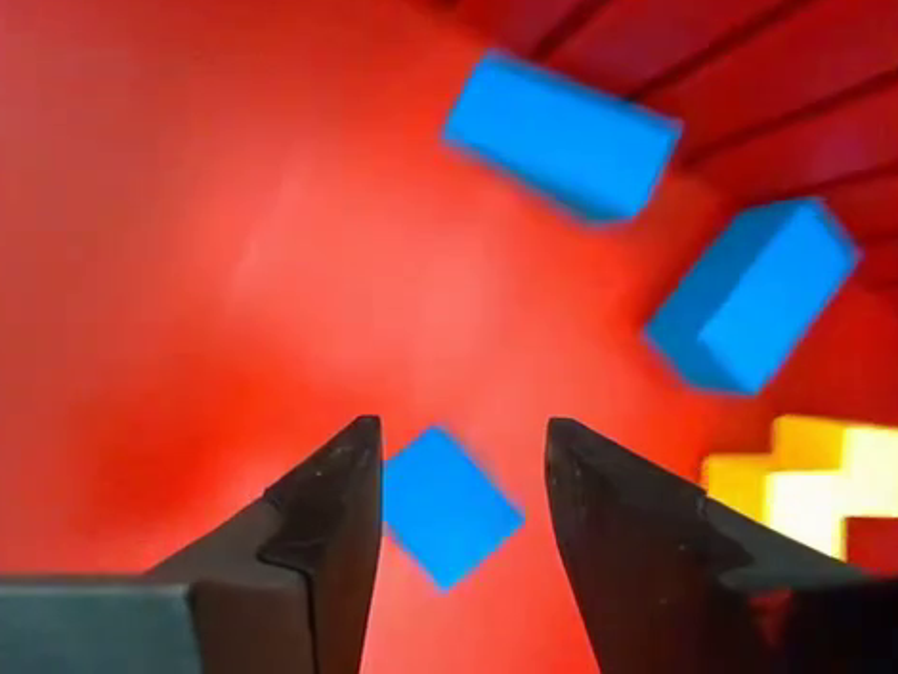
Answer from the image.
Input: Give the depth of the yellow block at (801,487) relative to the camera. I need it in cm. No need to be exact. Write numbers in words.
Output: Twenty centimetres.
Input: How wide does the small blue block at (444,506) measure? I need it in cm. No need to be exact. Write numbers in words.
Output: Four centimetres.
